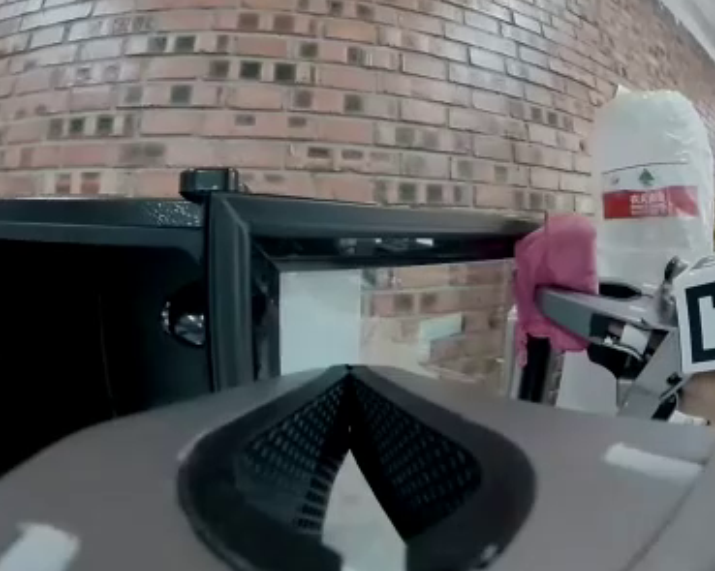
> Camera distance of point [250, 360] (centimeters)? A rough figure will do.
I'd say 14 cm.
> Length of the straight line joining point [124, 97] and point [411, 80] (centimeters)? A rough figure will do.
62 cm
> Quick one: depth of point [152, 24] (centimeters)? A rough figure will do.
Around 38 cm.
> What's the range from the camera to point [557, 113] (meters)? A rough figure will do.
Estimated at 0.65 m.
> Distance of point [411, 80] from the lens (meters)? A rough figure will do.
About 0.54 m from the camera.
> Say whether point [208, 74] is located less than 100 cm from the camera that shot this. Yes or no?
Yes.
